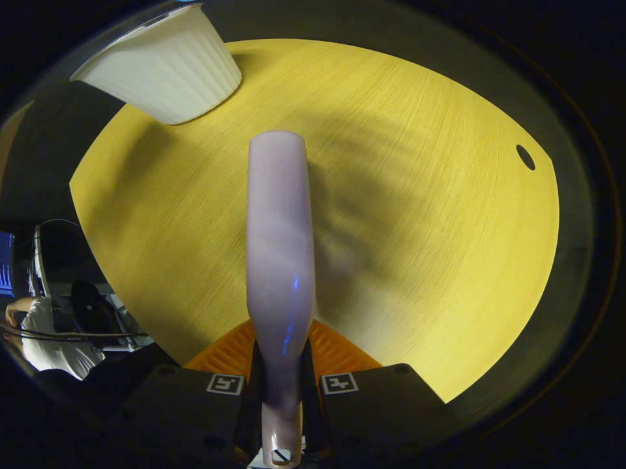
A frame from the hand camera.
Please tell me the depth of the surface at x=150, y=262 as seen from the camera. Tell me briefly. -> Looks like 15.8 centimetres.
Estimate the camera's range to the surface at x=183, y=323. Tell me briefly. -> Its depth is about 15.1 centimetres.
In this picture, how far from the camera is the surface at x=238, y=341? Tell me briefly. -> 9.2 centimetres, roughly.
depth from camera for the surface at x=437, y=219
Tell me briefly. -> Around 14.2 centimetres.
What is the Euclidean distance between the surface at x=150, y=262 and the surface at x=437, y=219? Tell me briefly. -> Around 26.1 centimetres, point to point.
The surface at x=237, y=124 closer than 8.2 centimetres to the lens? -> No.
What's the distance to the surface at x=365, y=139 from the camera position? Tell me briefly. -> It's about 14.9 centimetres away.
